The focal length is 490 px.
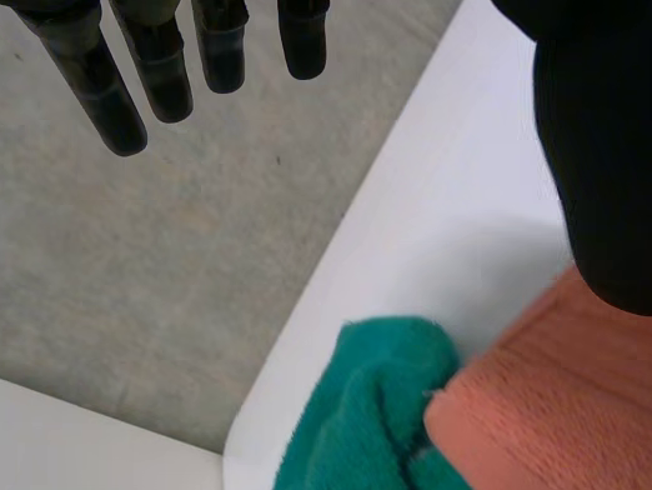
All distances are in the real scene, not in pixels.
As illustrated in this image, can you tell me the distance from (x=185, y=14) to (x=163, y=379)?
1.339 feet

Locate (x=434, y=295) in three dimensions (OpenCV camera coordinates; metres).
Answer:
(0.071, 0.034, 0.323)

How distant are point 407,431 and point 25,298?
1.625 ft

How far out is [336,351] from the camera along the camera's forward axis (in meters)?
0.384

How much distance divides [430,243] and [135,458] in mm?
396

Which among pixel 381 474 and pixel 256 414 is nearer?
pixel 381 474

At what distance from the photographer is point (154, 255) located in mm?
549

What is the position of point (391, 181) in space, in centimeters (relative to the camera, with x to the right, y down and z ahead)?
(6.6, -6.3, 49.9)

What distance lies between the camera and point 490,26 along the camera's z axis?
45.2cm

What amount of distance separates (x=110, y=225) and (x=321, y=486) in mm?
447

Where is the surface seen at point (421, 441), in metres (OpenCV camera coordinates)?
(0.036, 0.075, 0.184)

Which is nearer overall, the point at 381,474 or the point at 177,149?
the point at 381,474

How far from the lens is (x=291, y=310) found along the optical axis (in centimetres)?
59.9

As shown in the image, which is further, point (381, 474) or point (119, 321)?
point (119, 321)

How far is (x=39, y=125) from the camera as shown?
0.497m

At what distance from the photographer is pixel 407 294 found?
357 mm

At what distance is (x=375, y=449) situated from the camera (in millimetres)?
175

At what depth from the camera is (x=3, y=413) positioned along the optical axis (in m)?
0.480

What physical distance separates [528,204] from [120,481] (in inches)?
17.96

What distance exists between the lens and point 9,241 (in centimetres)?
51.2

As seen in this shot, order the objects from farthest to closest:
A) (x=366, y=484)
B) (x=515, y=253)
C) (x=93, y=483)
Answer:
(x=93, y=483), (x=515, y=253), (x=366, y=484)

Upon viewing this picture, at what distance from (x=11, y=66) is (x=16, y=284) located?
224 mm

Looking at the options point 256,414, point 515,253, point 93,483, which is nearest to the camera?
point 515,253
